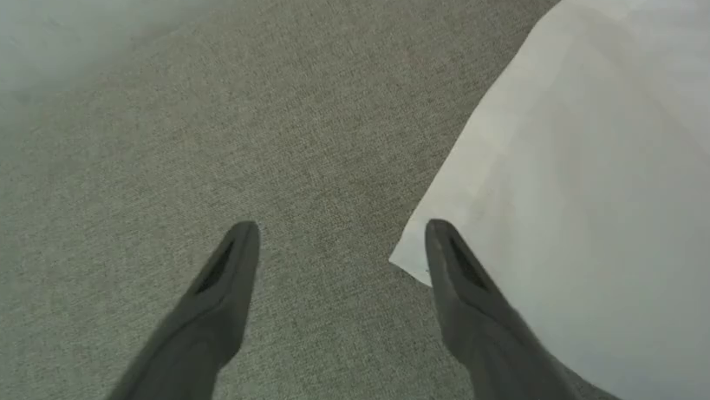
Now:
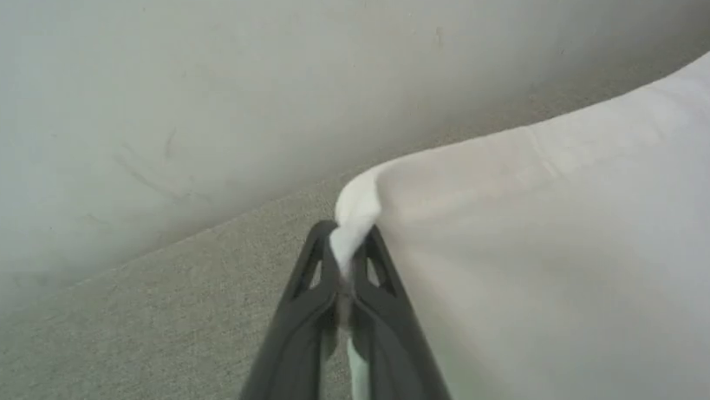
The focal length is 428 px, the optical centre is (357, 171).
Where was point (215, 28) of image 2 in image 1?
out of view
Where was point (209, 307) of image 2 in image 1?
[194, 104]
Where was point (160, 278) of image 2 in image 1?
[138, 79]
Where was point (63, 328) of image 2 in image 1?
[50, 136]
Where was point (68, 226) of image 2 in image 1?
[32, 36]
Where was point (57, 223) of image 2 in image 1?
[20, 33]
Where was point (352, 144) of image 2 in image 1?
out of view
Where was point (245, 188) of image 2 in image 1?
out of view
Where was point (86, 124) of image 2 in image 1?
out of view
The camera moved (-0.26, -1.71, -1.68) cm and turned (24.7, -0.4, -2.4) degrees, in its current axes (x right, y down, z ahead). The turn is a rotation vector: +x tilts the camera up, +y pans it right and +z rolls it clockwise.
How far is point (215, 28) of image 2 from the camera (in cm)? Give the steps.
Same point in image 1: out of view, so can't triangulate
Estimated depth ≈ 27.4 cm
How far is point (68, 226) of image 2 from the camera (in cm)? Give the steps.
Same point in image 1: (32, 36)
Lens distortion: too large to triangulate
Estimated depth ≈ 37.2 cm
